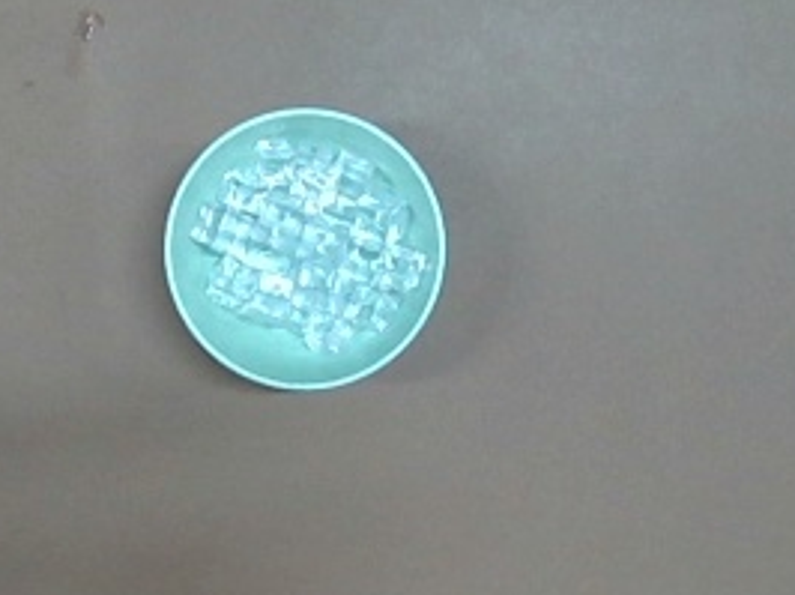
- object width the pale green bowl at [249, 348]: 0.14 metres
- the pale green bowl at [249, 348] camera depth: 0.58 metres
